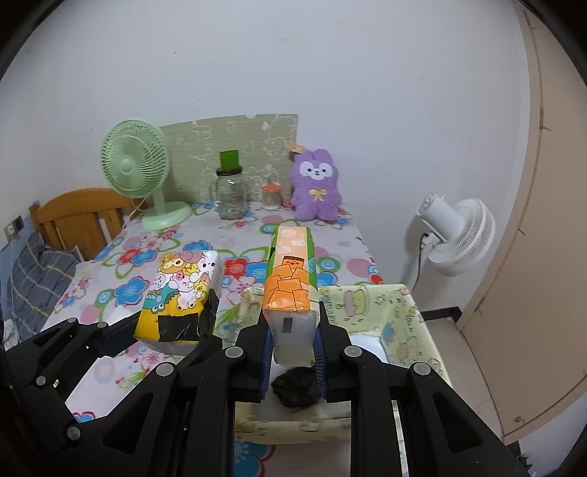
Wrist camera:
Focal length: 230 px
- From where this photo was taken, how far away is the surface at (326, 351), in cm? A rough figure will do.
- The depth is 8 centimetres.
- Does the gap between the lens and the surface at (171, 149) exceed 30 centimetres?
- Yes
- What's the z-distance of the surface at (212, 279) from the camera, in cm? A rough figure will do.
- Its depth is about 15 centimetres.
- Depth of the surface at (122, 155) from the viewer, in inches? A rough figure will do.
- About 16 inches.
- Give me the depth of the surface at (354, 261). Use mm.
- It's roughly 462 millimetres from the lens.
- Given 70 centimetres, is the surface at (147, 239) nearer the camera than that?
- Yes
